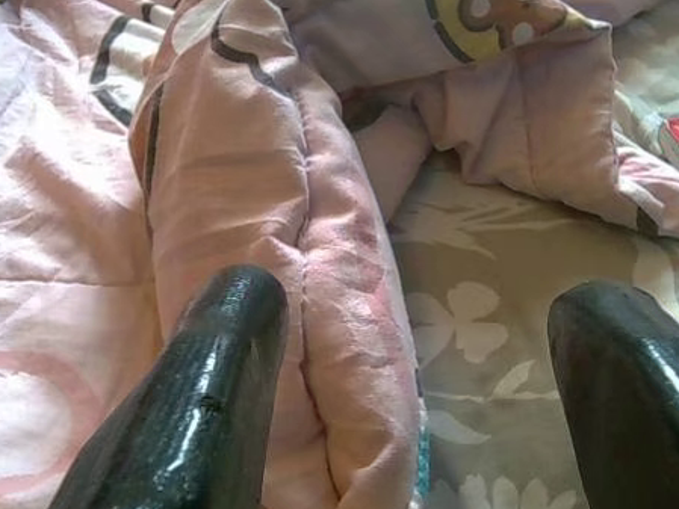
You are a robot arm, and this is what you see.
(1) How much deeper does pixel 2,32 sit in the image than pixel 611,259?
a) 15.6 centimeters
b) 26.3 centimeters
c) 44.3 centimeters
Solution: a
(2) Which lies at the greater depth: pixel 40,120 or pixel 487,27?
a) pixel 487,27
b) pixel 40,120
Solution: b
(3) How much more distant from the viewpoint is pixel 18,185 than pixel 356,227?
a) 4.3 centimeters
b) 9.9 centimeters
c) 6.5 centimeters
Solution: b
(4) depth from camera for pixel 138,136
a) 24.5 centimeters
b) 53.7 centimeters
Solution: a
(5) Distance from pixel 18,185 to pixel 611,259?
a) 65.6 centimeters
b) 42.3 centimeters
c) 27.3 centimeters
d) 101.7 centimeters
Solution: c
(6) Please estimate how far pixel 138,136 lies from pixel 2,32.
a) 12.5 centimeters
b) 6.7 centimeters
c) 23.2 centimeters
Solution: c
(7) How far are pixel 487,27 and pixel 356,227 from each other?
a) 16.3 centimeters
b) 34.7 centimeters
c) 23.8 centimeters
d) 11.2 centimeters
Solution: d
